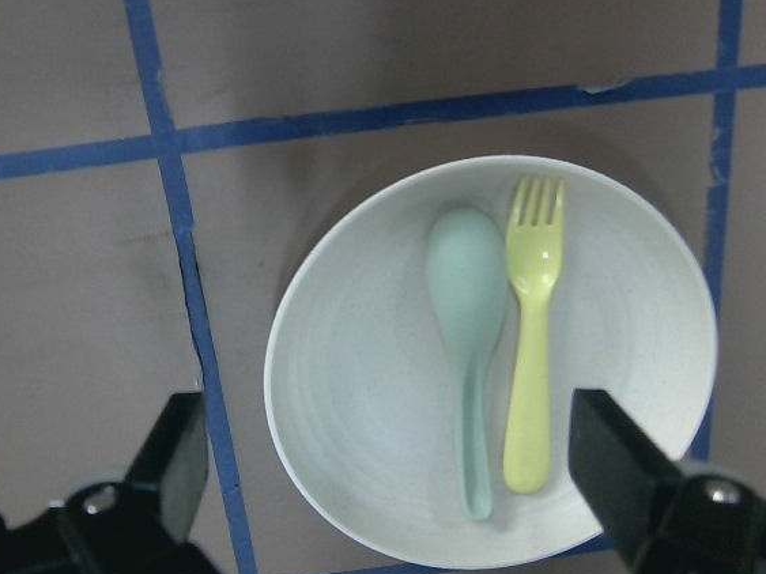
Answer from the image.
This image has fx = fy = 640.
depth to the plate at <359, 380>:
0.292 m
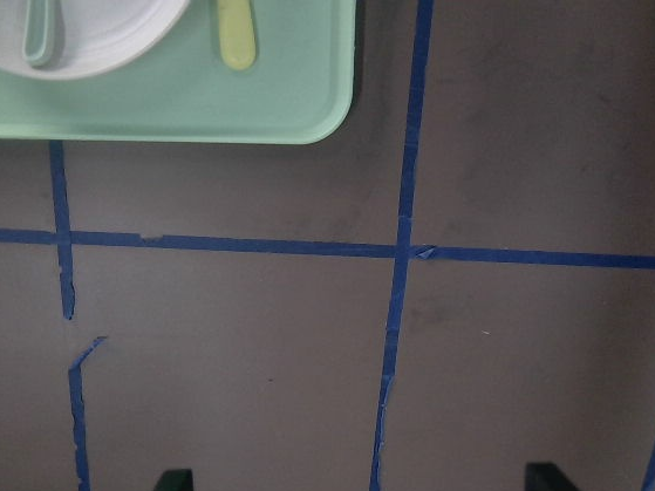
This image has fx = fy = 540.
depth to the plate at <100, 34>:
0.340 m
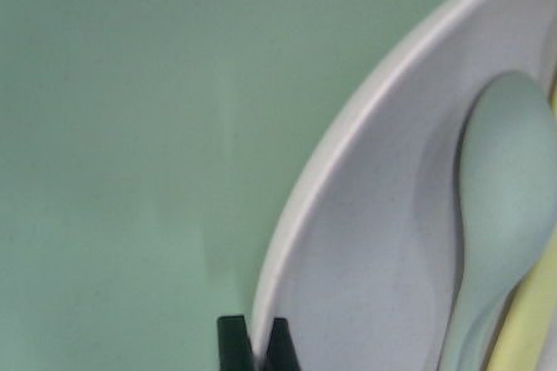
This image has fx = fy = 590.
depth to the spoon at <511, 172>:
0.183 m
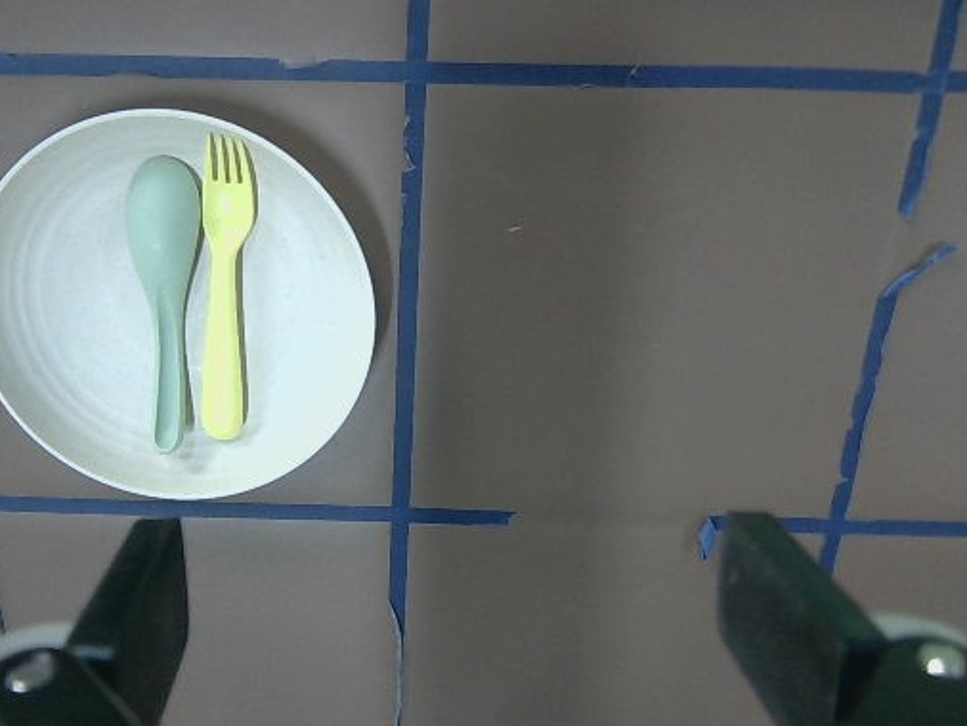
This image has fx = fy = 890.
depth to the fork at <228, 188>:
0.418 m
